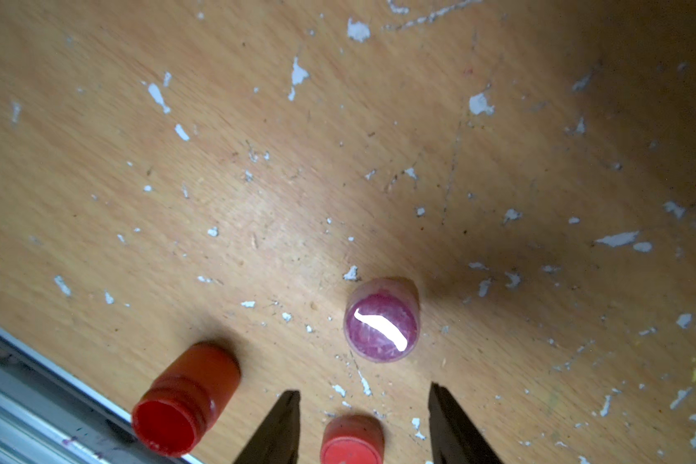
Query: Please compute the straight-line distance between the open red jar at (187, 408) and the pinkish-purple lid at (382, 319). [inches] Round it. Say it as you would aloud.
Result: four inches
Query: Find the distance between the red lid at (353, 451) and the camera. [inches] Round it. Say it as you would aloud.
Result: six inches
